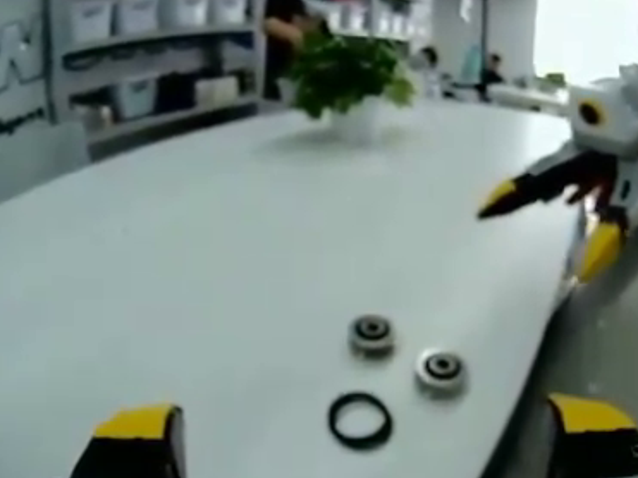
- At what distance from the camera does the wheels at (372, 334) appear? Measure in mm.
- 303 mm
